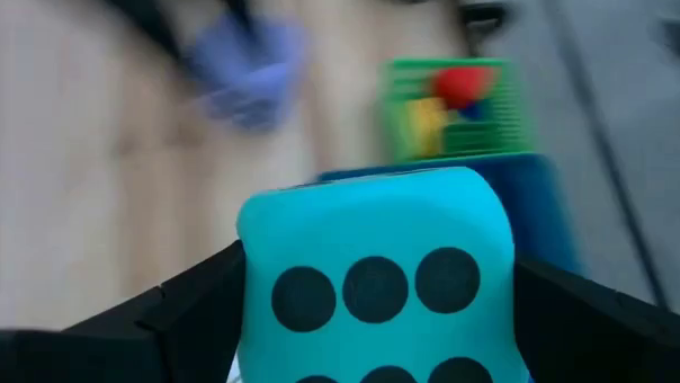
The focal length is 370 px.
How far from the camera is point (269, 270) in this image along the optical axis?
90mm

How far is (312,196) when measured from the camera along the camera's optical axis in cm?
9.0

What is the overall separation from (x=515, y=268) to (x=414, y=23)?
0.438 m

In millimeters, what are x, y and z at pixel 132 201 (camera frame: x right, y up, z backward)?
(-181, -8, -317)

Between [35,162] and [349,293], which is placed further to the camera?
[35,162]

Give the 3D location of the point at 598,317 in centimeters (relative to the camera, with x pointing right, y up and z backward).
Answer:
(4.8, -2.3, -6.7)

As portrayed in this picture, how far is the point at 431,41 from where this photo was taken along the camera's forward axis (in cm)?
46.1

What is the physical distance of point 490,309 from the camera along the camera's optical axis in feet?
0.297

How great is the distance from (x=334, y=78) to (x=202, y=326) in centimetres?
36.8

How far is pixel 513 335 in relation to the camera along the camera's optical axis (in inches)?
3.58

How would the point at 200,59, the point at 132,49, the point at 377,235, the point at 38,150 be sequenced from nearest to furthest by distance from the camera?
the point at 377,235 < the point at 200,59 < the point at 38,150 < the point at 132,49

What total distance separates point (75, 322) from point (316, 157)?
0.248 meters

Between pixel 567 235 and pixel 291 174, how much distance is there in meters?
0.278

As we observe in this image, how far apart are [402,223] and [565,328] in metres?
0.040

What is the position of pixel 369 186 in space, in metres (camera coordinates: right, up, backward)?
(0.007, 0.001, -0.091)

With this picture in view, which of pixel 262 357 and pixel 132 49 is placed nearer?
pixel 262 357

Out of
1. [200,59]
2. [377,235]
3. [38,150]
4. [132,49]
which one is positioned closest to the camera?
[377,235]

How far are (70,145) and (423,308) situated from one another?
346mm

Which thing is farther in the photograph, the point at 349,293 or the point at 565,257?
the point at 565,257

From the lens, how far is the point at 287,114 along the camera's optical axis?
37.9cm

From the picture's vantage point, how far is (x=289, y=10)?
1.355 ft

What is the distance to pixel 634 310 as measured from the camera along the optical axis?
0.066 m

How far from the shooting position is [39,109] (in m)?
0.315
